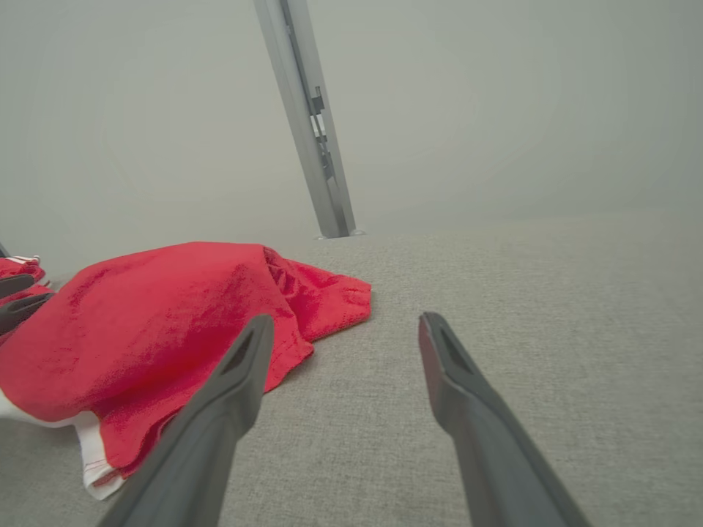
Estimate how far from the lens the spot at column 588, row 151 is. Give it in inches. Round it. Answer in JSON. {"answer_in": 22}
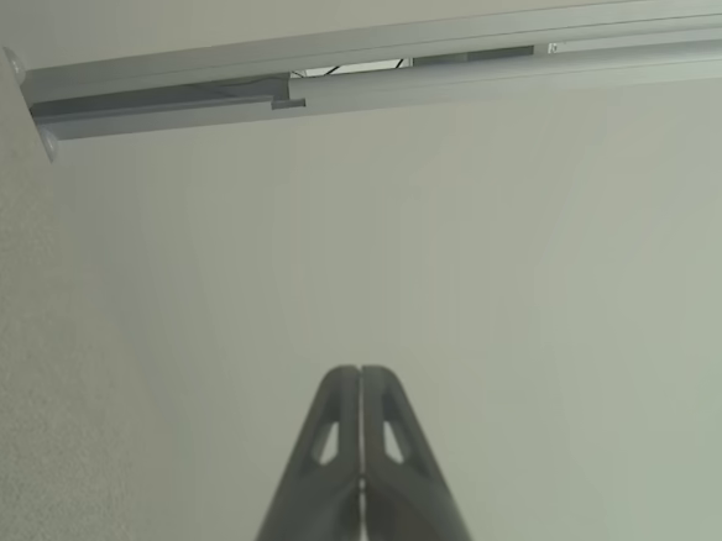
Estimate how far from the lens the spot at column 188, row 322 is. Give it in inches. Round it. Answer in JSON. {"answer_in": 27}
